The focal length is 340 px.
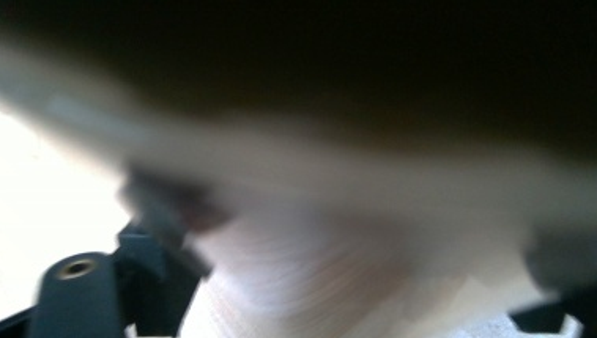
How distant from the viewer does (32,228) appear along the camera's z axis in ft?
0.568

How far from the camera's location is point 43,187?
186 millimetres

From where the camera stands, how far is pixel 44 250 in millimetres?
167

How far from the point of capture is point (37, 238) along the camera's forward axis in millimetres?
170

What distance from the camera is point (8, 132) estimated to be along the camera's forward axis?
0.680ft

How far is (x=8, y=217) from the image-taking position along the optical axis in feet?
0.581

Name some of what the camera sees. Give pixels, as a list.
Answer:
- jar (347, 233)

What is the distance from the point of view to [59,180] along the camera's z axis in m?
0.187
